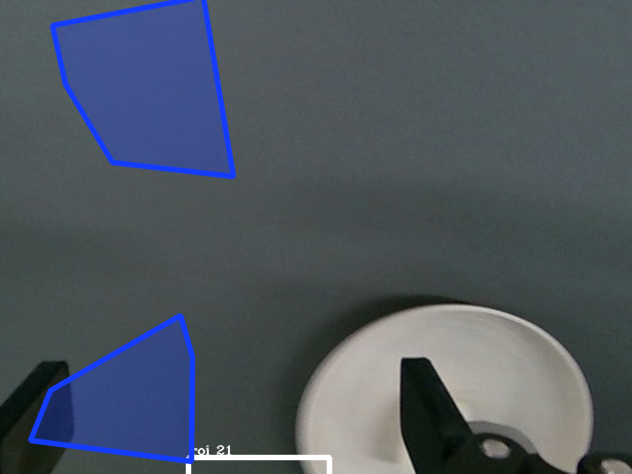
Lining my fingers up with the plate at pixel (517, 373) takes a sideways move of 18 cm to the right.
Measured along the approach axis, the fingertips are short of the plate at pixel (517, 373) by 23 cm.
